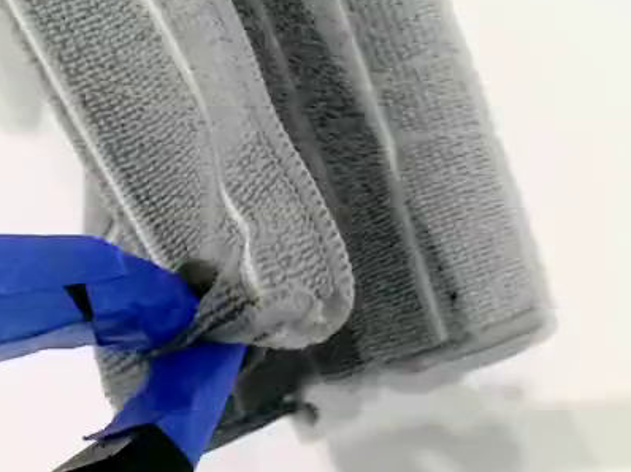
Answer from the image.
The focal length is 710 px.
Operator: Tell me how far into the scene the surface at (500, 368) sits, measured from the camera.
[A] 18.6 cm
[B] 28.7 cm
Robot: A
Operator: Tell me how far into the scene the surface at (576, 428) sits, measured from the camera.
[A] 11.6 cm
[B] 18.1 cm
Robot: B
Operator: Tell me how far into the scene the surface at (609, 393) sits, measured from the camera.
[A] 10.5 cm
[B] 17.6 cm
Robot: B
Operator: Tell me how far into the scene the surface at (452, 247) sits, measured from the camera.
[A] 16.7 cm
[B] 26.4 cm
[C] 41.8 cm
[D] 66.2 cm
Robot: A
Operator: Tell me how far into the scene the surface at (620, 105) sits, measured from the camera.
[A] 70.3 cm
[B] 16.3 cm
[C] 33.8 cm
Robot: B
